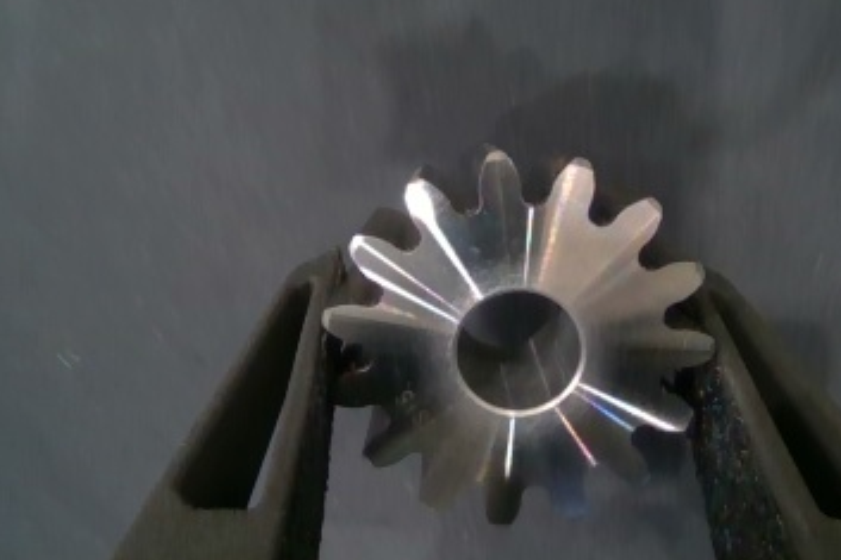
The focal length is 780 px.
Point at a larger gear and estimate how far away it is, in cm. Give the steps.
Position in the image: (499, 294)
Opposite edges: (378, 378), (701, 270)
Apparent size = sqrt((701 - 378)**2 + (378 - 270)**2) = 341 px
Actual size ~ 5.0 cm
Distance = focal length * actual size / apparent size = 780 * 5.0 / 341 = 11.4 cm
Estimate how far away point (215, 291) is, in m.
0.163
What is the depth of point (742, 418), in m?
0.090
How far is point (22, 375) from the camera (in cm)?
17.2
